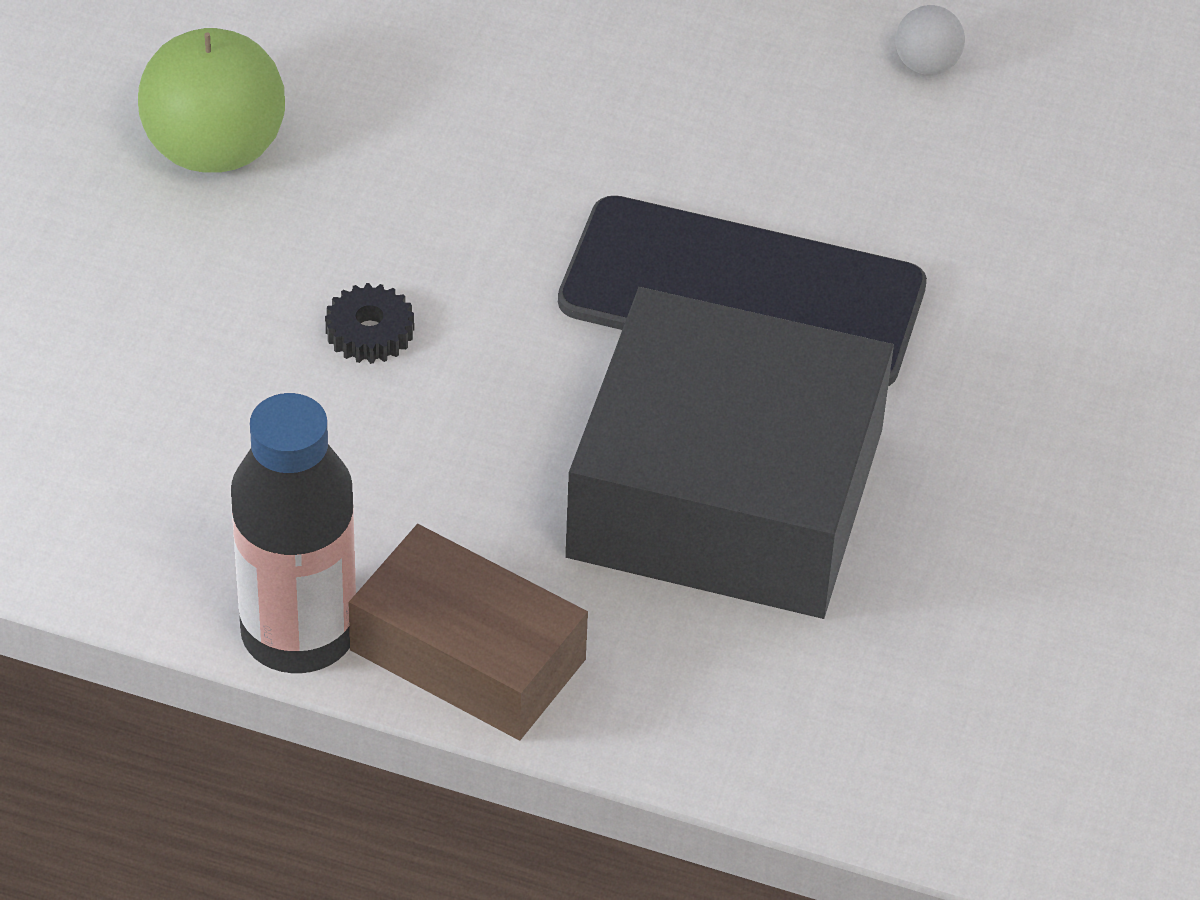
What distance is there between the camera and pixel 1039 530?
158.0cm

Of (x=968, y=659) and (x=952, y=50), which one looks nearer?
(x=968, y=659)

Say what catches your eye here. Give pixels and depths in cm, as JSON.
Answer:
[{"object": "gear", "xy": [369, 309], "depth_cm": 164.1}, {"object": "block", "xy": [468, 631], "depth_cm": 149.4}]

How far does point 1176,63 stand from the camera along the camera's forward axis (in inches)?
69.75

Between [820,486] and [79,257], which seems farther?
[79,257]

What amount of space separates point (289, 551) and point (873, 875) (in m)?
0.263

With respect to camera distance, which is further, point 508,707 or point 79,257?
point 79,257

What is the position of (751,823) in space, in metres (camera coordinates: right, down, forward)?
(0.060, 0.149, 1.476)

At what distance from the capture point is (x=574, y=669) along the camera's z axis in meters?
1.520

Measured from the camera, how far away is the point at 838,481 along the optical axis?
151.9 centimetres

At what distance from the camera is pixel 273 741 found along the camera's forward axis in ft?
8.446

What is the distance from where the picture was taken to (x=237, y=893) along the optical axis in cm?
249.1

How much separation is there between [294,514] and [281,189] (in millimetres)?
292

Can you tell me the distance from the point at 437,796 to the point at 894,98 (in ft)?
3.048

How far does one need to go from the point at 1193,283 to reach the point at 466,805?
991 millimetres

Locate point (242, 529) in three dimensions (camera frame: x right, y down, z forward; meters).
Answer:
(-0.141, 0.031, 1.462)

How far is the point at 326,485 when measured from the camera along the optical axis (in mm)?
1448

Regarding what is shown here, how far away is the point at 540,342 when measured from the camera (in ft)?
5.385
